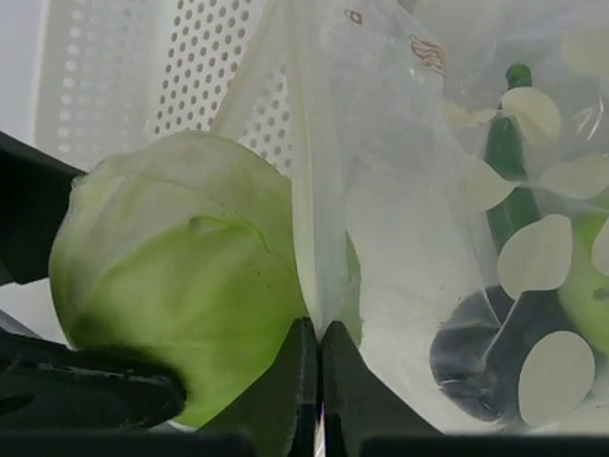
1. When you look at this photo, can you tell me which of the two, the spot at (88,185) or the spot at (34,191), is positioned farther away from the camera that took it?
the spot at (34,191)
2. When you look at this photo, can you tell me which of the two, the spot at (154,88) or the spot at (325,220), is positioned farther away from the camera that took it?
the spot at (154,88)
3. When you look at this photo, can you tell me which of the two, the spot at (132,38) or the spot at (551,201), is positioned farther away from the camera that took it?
the spot at (132,38)
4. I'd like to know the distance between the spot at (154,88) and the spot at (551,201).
31.1 centimetres
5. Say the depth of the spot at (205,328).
14.1 centimetres
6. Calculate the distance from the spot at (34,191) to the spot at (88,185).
6.2 centimetres
